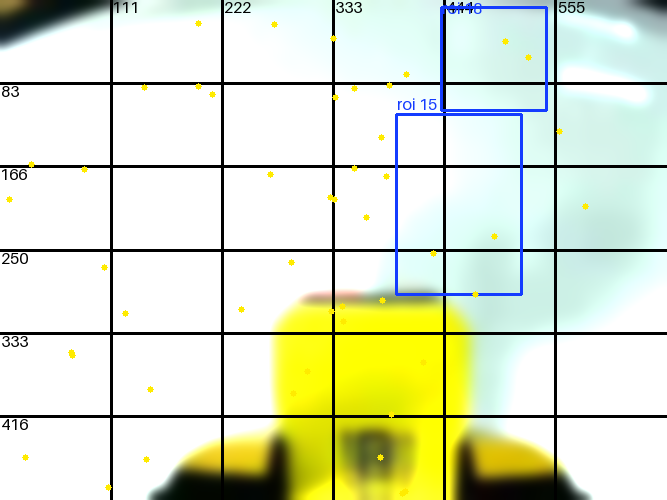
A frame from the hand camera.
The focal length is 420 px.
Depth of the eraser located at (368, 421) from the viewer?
0.091m
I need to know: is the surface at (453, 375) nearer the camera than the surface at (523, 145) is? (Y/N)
Y
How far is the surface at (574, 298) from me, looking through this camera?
0.160m
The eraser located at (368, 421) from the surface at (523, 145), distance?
0.130m
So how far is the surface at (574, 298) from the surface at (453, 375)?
0.105m
